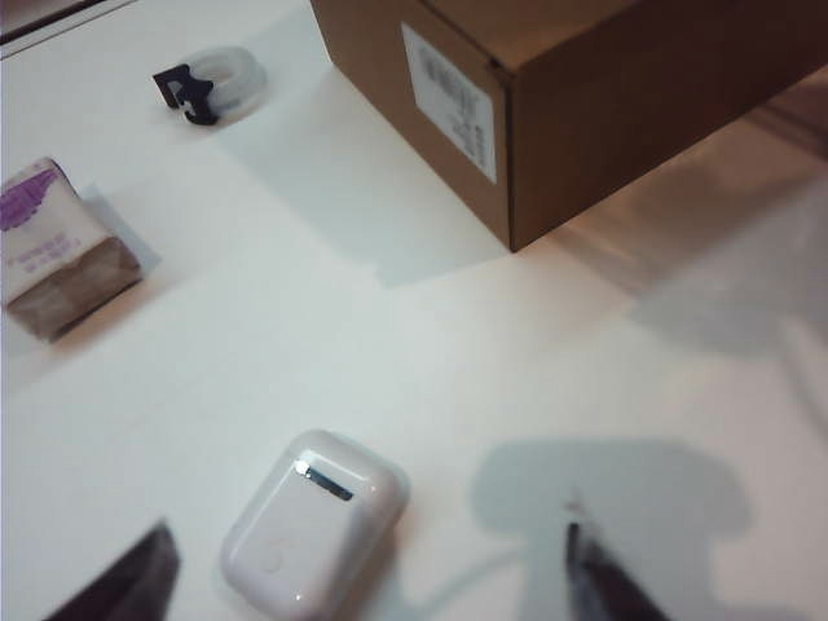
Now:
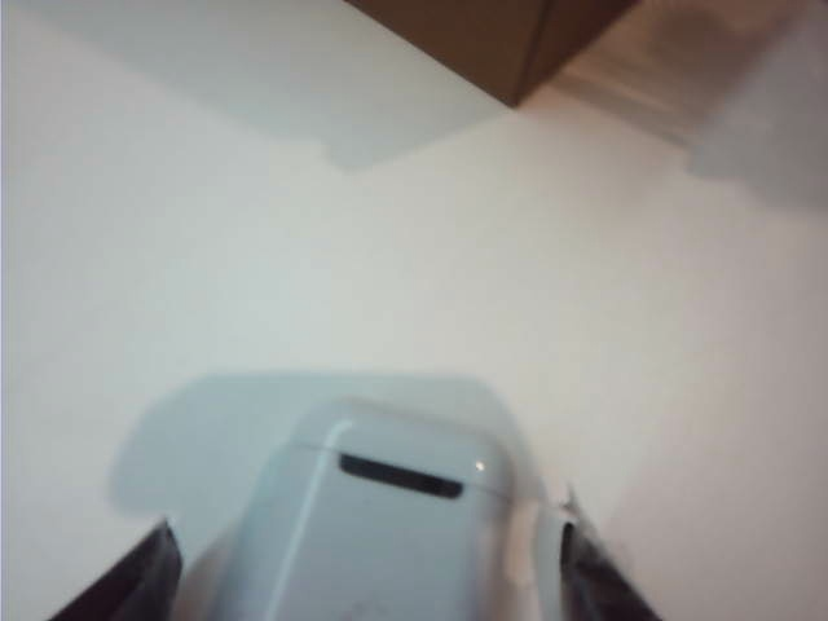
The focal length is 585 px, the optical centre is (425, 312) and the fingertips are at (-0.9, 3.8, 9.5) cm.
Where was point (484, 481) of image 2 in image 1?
[370, 497]
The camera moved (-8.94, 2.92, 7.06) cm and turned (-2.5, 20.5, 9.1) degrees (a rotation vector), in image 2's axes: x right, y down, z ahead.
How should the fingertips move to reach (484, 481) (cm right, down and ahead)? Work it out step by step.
Same point in image 1: (370, 497)
Lens distortion: small
Corrected for the turn = (370, 497) rotated by (2.5, -20.5, -9.1) degrees = (177, 510)
Disparity in x = 177 - 484 = -307 px
Pixels from centre = 177 - 425 = -248 px
Depth = (focal length × move right - pixels from centre × move ahead) / disparity = (585 × (-8.94) - (-248) × 7.06) / (-307) = (-5229.9 - (-1750.88)) / (-307) = -3479.02 / (-307) = 11.3 cm
Right of the camera = (x - centre x) × depth / focal length = (484 - 425) × 11.3 / 585 = 1.1 cm
Down from the camera = (y - centre y) × depth / focal length = (481 - 312) × 11.3 / 585 = 3.3 cm
Offset = (right, down, depth) - fingertips = (1.1, 3.3, 11.3) - (-0.9, 3.8, 9.5) = (2.0, -0.5, 1.8) cm
Would the fingertips close on that exact spot? no
